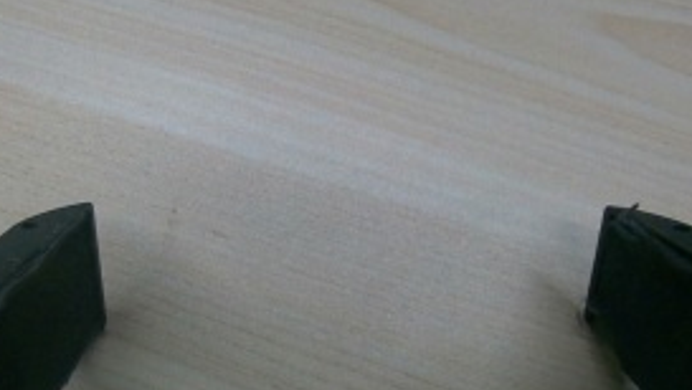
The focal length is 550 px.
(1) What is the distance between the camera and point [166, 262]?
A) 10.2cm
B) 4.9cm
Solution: A
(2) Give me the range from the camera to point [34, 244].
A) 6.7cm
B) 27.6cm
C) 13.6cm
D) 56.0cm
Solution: A
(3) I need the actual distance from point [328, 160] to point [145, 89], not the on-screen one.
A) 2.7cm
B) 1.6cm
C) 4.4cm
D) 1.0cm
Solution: C
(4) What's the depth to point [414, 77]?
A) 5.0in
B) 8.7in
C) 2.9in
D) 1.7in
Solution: A
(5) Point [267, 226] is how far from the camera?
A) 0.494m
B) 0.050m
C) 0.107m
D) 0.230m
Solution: C
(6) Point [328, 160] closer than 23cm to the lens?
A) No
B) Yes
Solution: B
